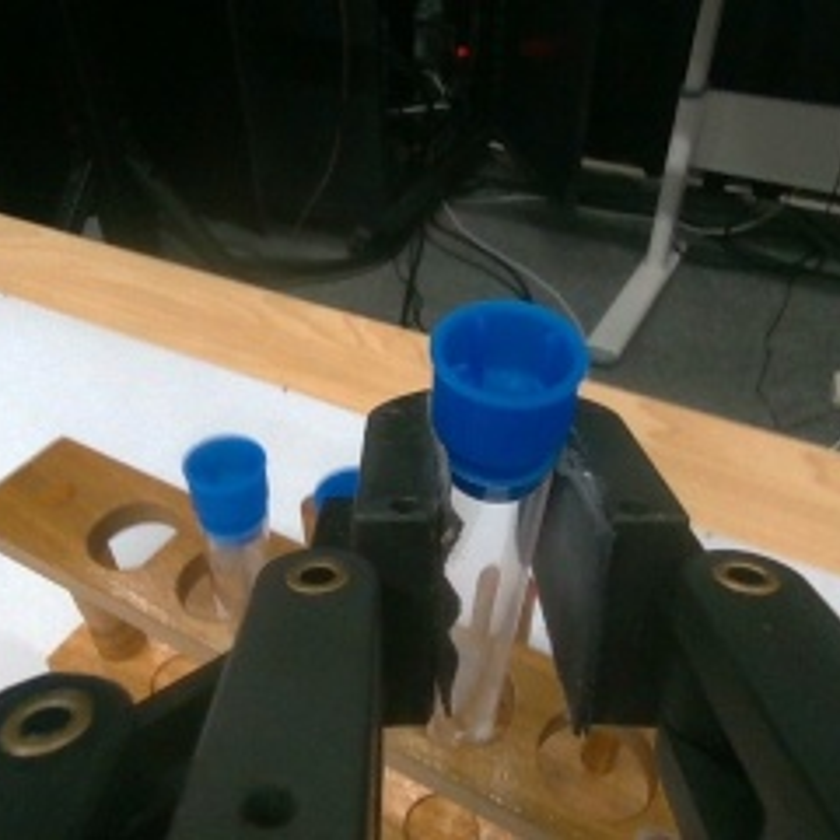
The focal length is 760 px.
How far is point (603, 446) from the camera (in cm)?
8.7
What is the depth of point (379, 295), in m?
1.64
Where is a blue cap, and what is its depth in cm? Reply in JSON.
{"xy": [509, 344], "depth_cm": 7.7}
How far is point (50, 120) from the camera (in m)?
1.47
